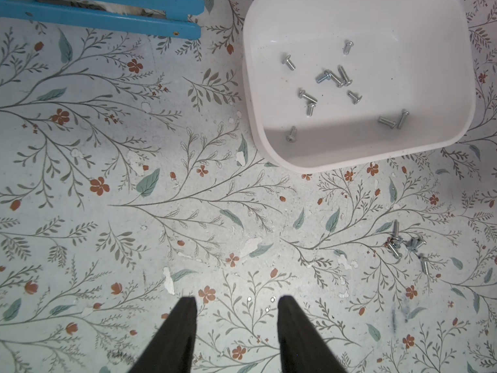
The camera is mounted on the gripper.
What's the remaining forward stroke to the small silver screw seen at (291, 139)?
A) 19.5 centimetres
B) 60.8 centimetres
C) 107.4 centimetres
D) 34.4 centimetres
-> A
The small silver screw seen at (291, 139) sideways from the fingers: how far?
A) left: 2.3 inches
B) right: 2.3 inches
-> B
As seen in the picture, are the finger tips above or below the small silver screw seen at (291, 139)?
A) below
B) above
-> A
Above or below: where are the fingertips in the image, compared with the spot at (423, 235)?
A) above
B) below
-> B
